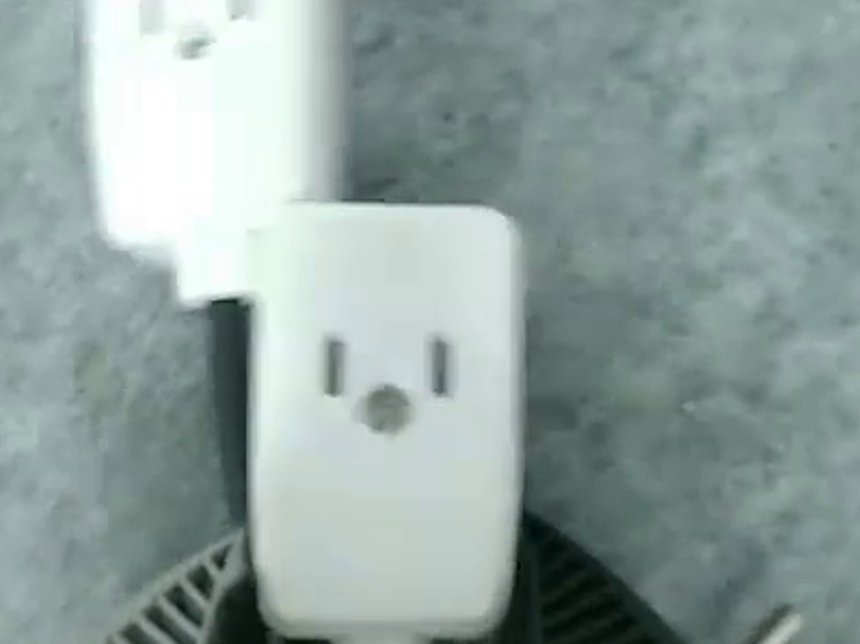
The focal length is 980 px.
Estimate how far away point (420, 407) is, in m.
0.11
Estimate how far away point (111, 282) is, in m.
0.16
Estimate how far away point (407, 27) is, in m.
0.16
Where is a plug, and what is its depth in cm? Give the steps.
Location: (387, 355)
Endpoints: (251, 453), (519, 453)
Size in pixels = 519 - 251 = 268 px
True size ≈ 2.9 cm
Distance = focal length × true size / size in pixels = 980 × 2.9 / 268 = 10.6 cm
